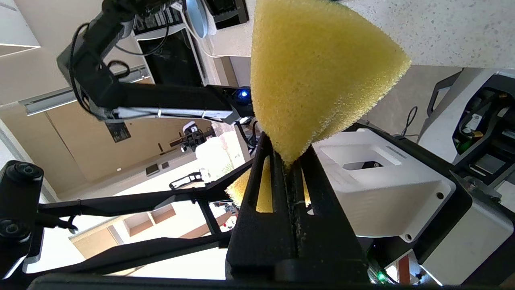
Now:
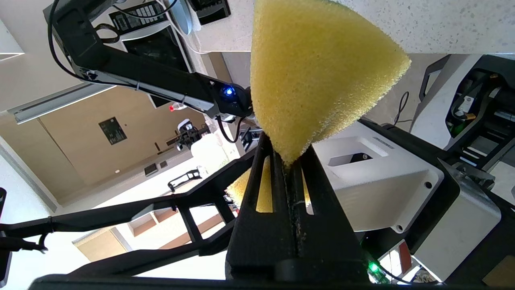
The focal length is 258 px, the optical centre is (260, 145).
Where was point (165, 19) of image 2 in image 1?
[181, 22]
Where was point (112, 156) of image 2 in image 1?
[114, 154]
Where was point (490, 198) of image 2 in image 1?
[502, 211]
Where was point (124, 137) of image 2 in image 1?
[128, 136]
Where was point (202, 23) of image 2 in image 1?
[218, 28]
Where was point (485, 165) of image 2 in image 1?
[491, 183]
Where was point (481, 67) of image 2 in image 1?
[490, 86]
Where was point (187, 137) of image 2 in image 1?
[191, 140]
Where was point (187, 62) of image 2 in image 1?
[199, 65]
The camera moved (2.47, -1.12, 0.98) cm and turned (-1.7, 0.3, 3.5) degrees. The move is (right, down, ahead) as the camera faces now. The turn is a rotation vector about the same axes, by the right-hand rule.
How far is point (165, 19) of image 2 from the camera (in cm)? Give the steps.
Match in image 1: (181, 22)
Lens distortion: small
With the camera's turn undone = (181, 22) rotated by (1.7, -0.3, -3.5) degrees = (171, 17)
Disparity in x = 171 - 165 = 6 px, too small to triangulate
Depth by eye: about 134.7 cm
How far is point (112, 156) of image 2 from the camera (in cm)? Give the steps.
Match in image 1: (114, 154)
Lens distortion: small
With the camera's turn undone = (114, 154) rotated by (1.7, -0.3, -3.5) degrees = (113, 155)
Disparity in x = 113 - 112 = 1 px, too small to triangulate
Depth by eye: about 411.1 cm
